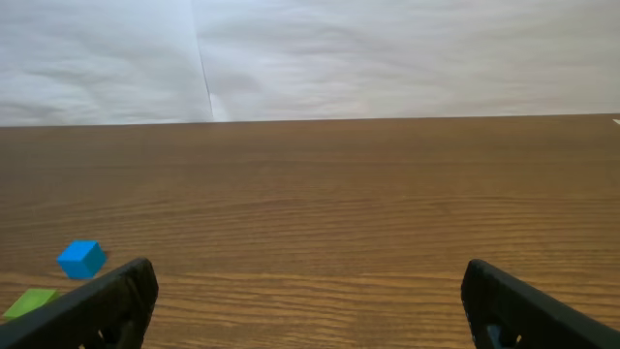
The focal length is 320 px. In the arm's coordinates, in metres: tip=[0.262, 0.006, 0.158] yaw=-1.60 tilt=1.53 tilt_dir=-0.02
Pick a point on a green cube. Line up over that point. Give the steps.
Green cube: at (29, 301)
Spot straight below the gripper: below the picture
Error right in the picture ≈ -0.241 m
Error up in the picture ≈ 0.097 m
Picture right, in the arm's axes = (cos(yaw), sin(yaw)) = (cos(-1.60), sin(-1.60)) = (-0.029, -1.000)
Picture up, in the arm's axes = (-sin(yaw), cos(yaw)) = (1.000, -0.029)
Move = error right × picture right + error up × picture up = -0.241 × (-0.029, -1.000) + 0.097 × (1.000, -0.029) = (0.104, 0.238) m
New position = tip + move = (0.262, 0.006) + (0.104, 0.238) = (0.366, 0.244) m
Distance to move = √(0.104² + 0.238²) = 0.260 m
Lined up before moving (within 0.02 m)? 0.260 ≥ 0.02, so no
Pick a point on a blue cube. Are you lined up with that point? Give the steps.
Blue cube: at (80, 258)
Spot straight below the gripper: below the picture
Error right in the picture ≈ -0.232 m
Error up in the picture ≈ 0.148 m
Picture right, in the arm's axes = (cos(yaw), sin(yaw)) = (cos(-1.60), sin(-1.60)) = (-0.029, -1.000)
Picture up, in the arm's axes = (-sin(yaw), cos(yaw)) = (1.000, -0.029)
Move = error right × picture right + error up × picture up = -0.232 × (-0.029, -1.000) + 0.148 × (1.000, -0.029) = (0.155, 0.228) m
New position = tip + move = (0.262, 0.006) + (0.155, 0.228) = (0.417, 0.234) m
Distance to move = √(0.155² + 0.228²) = 0.276 m
Lined up (within 0.02 m)? 0.276 ≥ 0.02, so no
